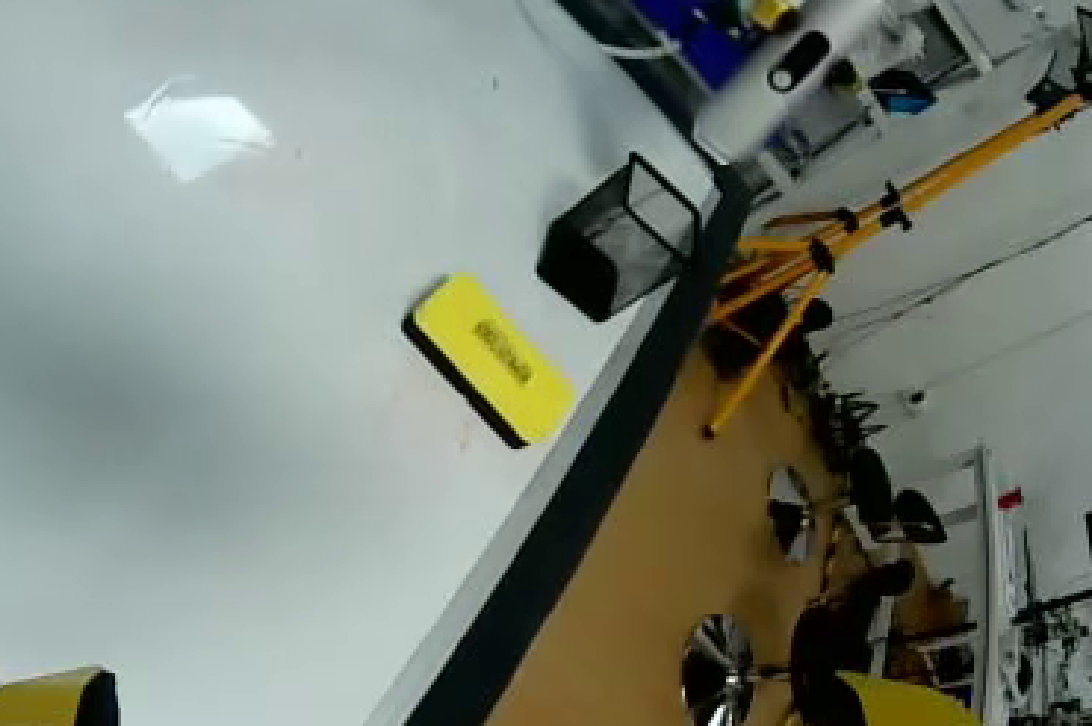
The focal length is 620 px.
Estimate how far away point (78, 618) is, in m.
0.219
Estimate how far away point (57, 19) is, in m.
0.292
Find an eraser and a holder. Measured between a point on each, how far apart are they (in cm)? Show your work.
Eraser: at (491, 358), depth ~ 36.7 cm
Holder: at (624, 237), depth ~ 41.0 cm
Offset in the image plane ~ 13.0 cm
Depth offset = 41.0 - 36.7 = 4.3 cm
Distance = sqrt(offset in the image plane**2 + depth offset**2) = sqrt(13.0**2 + 4.3**2) = 13.7 cm
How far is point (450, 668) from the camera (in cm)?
31.3
